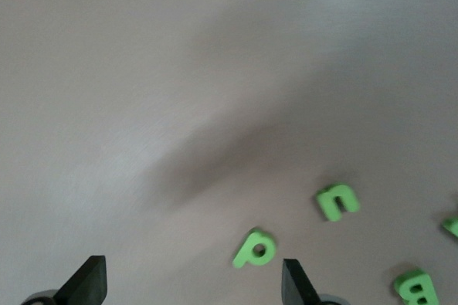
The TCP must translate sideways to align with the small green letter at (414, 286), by one hundred sixty-nine millimetres to the right.
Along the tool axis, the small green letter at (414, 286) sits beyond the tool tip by sixty-seven millimetres.
